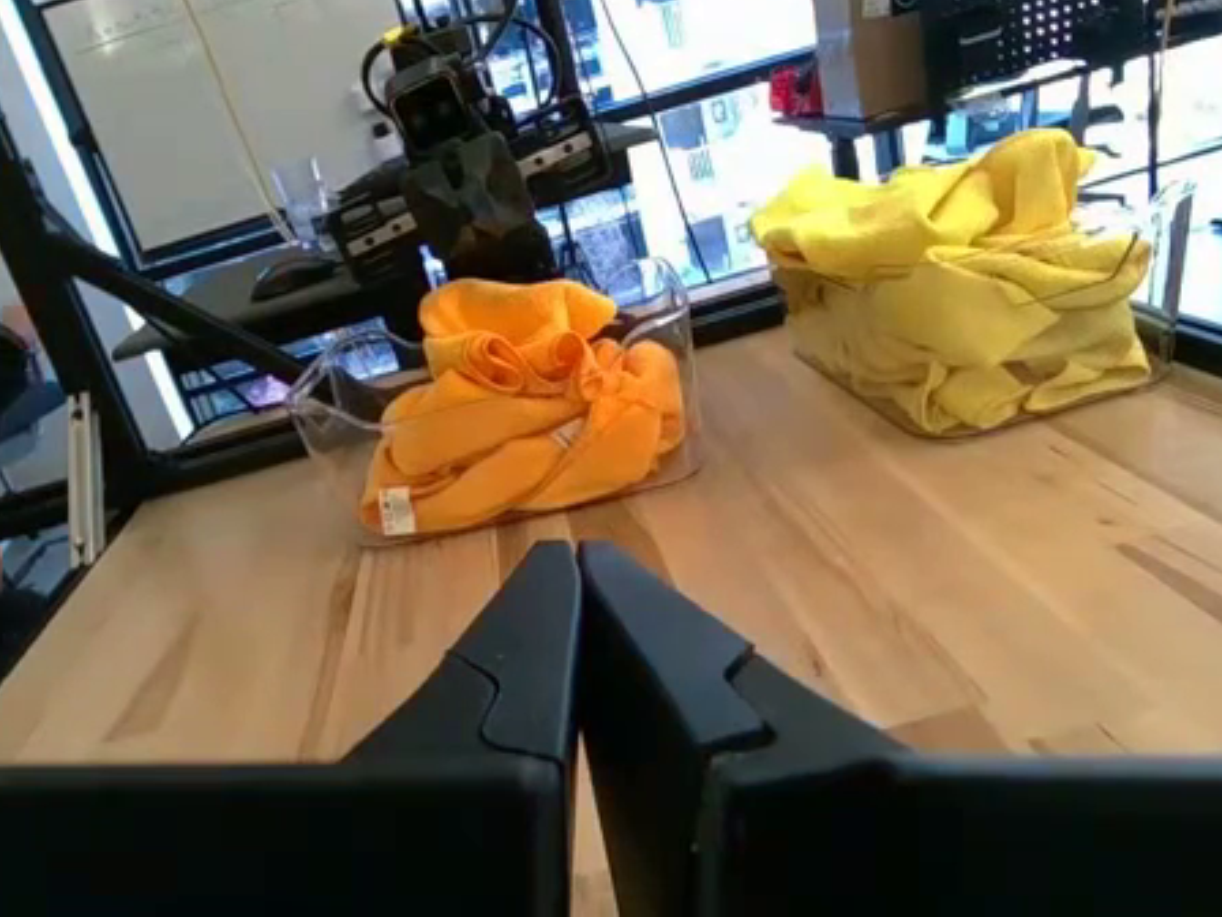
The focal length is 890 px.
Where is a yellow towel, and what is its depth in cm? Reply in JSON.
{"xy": [958, 304], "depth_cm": 47.0}
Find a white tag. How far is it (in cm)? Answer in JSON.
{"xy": [394, 498], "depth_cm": 55.9}
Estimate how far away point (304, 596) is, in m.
0.539
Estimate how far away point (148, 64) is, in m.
3.261
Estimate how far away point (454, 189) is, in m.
0.524
